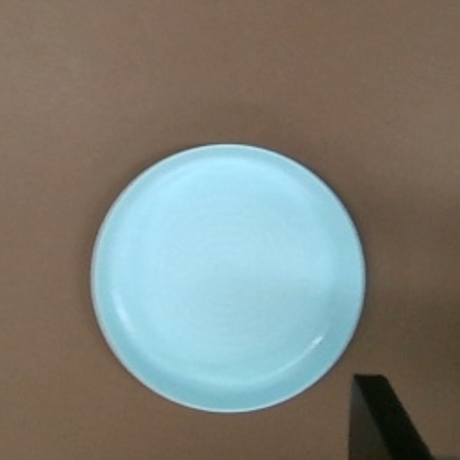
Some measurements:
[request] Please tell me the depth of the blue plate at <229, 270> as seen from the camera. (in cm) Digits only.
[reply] 49.1
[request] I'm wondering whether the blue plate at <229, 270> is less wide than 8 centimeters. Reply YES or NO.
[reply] NO
